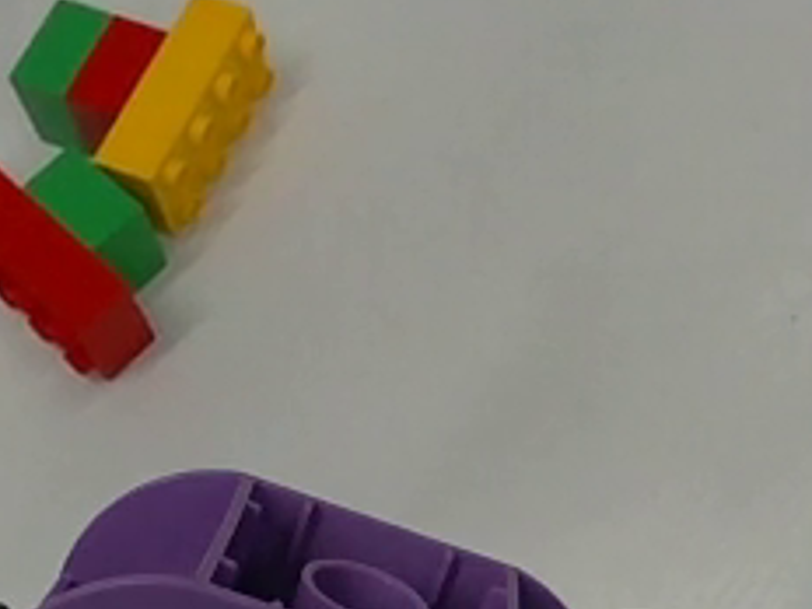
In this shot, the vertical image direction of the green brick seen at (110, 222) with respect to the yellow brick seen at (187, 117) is down.
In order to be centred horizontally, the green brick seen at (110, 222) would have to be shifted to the right.
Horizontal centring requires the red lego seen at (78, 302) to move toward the right.
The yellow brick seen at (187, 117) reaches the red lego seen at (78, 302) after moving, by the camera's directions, 0.027 m left, 0.054 m down and 0.017 m back.
